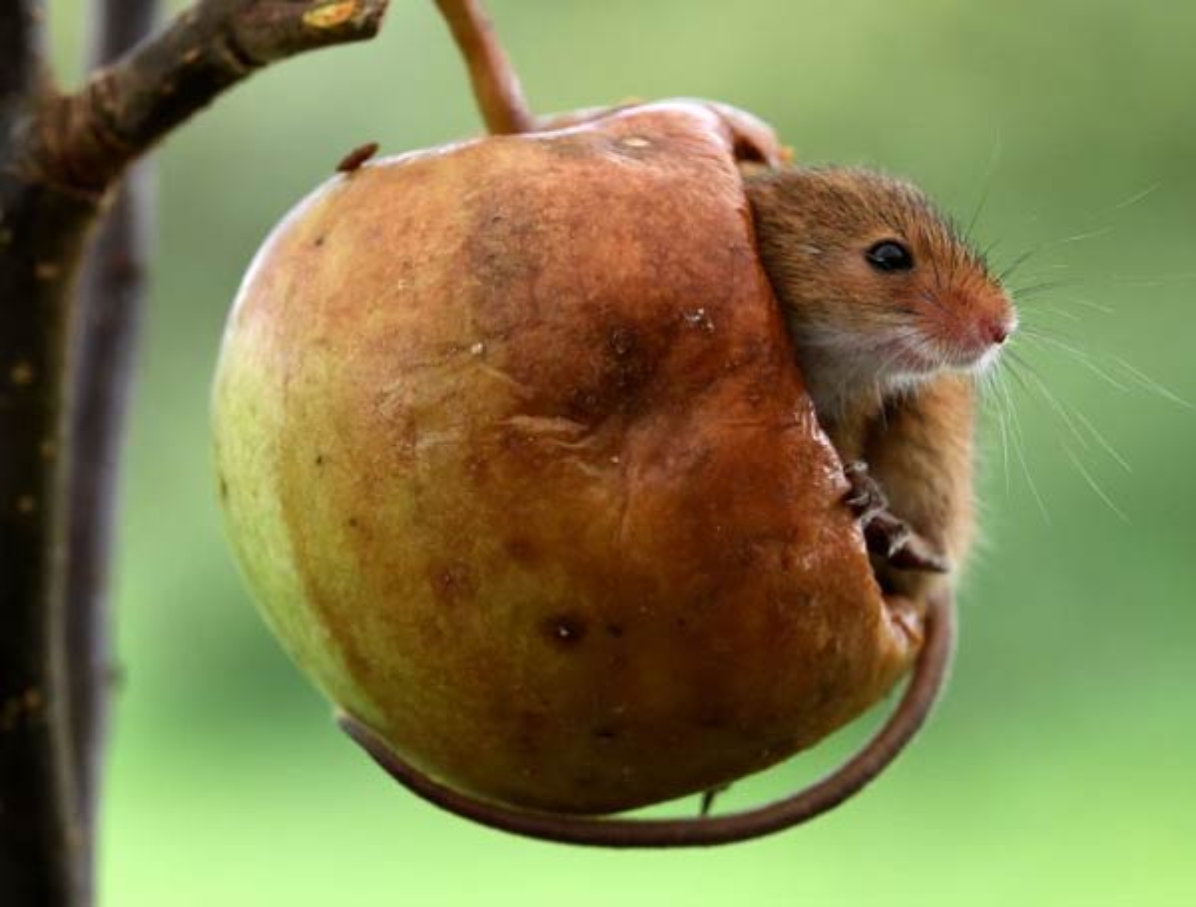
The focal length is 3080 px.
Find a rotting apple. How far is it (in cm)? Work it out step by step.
Pixel: (549, 467)
Edges: (375, 162), (734, 778)
Apparent span = √((734 − 375)² + (778 − 162)²) = 713 px
True span ≈ 6.0 cm
Depth = focal length × true span ÷ apparent span = 3080 × 6.0 ÷ 713 = 25.9 cm
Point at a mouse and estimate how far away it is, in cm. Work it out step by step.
Pixel: (888, 349)
Edges: (840, 170), (947, 581)
Apparent span = √((947 − 840)² + (581 − 170)²) = 425 px
True span ≈ 3.9 cm
Depth = focal length × true span ÷ apparent span = 3080 × 3.9 ÷ 425 = 28.3 cm
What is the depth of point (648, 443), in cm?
25.7
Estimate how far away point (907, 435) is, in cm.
29.2
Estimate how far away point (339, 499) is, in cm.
26.1
